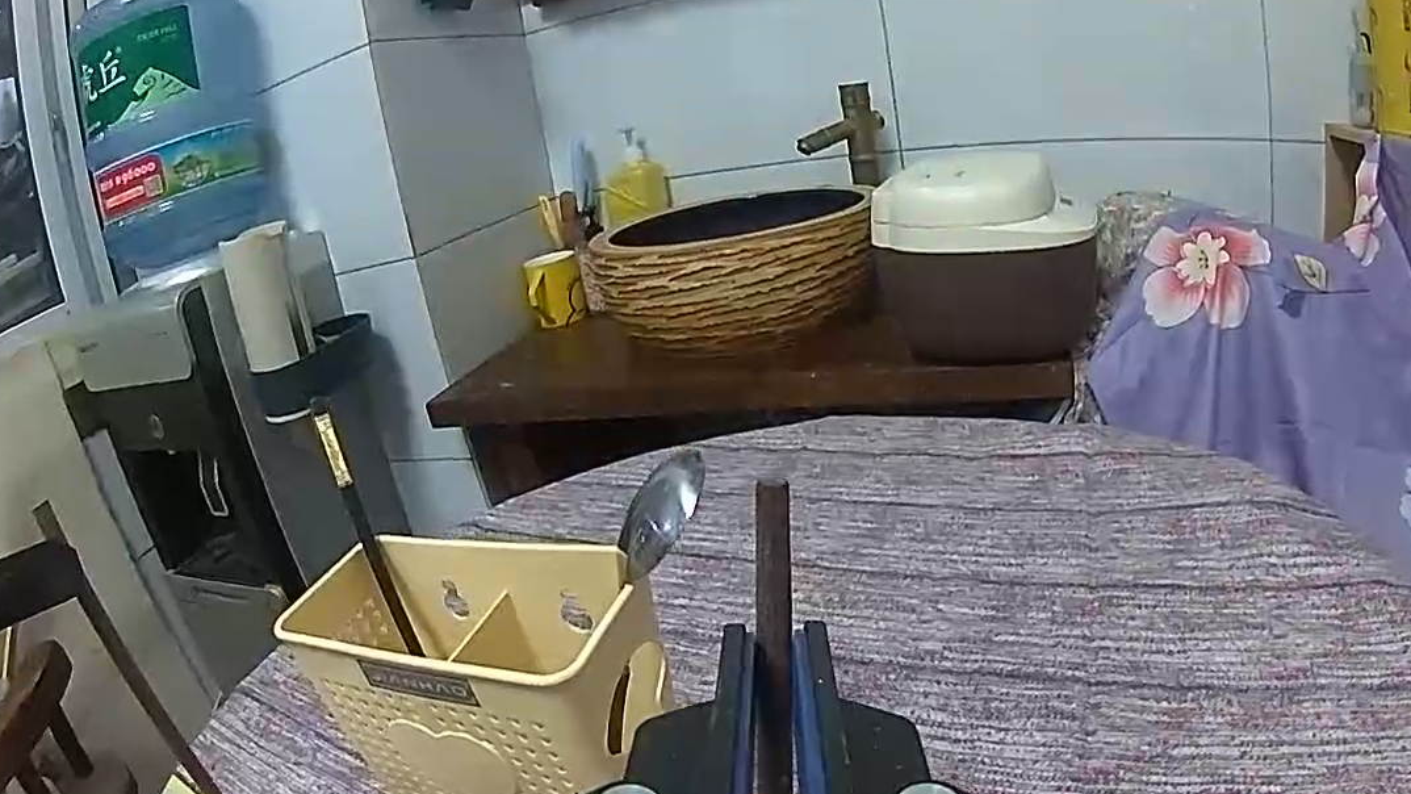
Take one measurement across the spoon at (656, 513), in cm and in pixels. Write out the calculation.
Real size ~ 4.5 cm
Edge pixels: (627, 568), (693, 449)
Apparent size = sqrt((693 - 627)**2 + (568 - 449)**2) = 136 px
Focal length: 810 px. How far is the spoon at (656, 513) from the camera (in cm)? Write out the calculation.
Depth = focal length * real size / apparent size = 810 * 4.5 / 136 = 26.8 cm
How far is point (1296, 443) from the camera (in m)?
0.662
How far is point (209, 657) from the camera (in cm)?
104.2
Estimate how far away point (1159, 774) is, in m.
0.314
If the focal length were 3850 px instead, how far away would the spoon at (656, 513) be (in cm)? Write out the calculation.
Depth = focal length * real size / apparent size = 3850 * 4.5 / 136 = 127.4 cm
